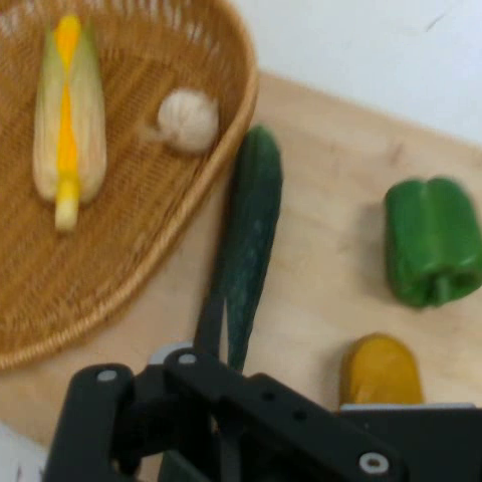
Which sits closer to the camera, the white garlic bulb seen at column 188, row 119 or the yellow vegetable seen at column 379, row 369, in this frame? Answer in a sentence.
The yellow vegetable is closest.
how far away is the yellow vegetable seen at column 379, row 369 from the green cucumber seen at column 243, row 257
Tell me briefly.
Best guess: 0.120 m.
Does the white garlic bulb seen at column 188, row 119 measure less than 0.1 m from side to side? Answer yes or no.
yes
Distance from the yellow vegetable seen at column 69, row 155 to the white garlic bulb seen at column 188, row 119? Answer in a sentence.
It's about 0.092 m.
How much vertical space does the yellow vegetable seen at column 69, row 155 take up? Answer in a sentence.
Its top is 0.065 m up.
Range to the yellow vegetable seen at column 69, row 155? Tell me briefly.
Estimated at 0.450 m.
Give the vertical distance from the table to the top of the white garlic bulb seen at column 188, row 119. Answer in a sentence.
Its top is 0.058 m up.
